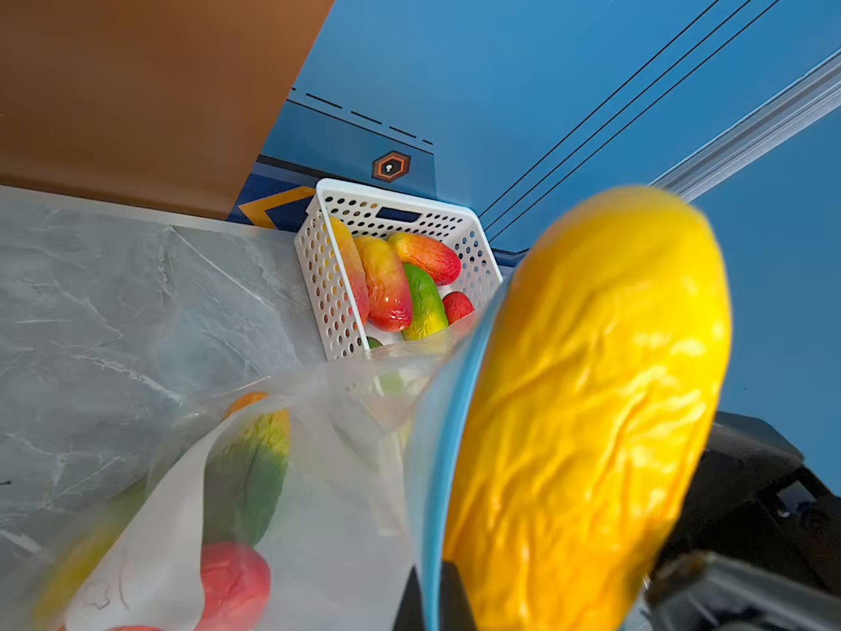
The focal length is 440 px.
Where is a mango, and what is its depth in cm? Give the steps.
Pixel: (421, 250)
Opposite edges: (394, 233), (457, 276)
Size in pixels = sqrt((457 - 394)**2 + (276 - 233)**2) = 76 px
Physical size ~ 10.3 cm
Depth = focal length * physical size / size in pixels = 440 * 10.3 / 76 = 59.6 cm
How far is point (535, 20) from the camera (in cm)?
38.2
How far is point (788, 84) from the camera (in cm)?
57.8
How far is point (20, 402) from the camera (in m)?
0.296
